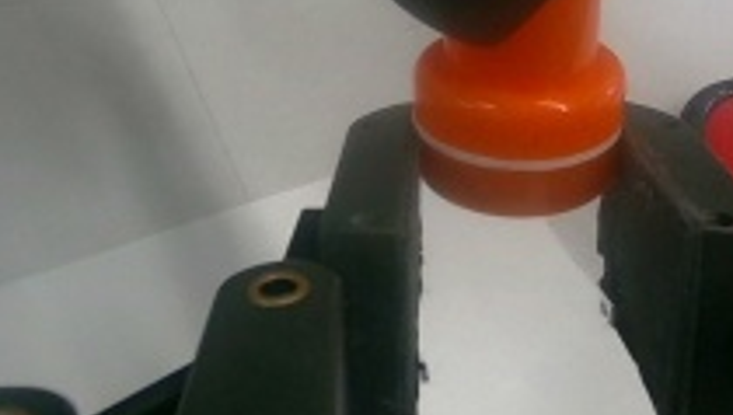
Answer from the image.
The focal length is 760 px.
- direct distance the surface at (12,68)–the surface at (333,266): 16.5 cm
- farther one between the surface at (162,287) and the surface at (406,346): the surface at (162,287)
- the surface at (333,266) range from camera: 7.5 cm
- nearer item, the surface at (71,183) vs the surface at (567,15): the surface at (567,15)
